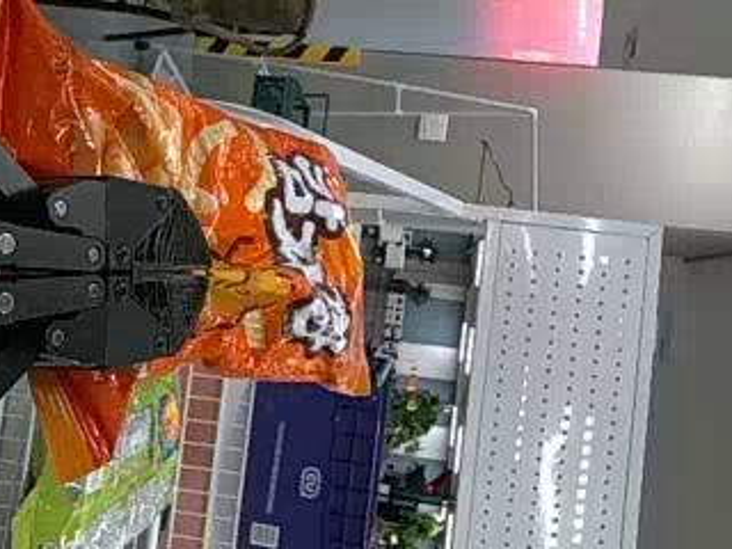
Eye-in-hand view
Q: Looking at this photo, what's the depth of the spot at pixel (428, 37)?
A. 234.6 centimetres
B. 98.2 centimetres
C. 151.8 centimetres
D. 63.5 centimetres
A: A
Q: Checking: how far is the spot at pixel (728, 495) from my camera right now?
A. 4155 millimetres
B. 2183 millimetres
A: B
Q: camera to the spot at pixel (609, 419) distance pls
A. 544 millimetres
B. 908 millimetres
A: A
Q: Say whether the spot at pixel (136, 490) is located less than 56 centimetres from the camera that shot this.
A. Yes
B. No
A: A
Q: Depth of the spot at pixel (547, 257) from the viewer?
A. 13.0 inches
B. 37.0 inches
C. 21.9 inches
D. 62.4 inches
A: C
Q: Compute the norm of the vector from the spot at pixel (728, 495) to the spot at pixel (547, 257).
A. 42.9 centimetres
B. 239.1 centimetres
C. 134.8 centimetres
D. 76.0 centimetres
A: B
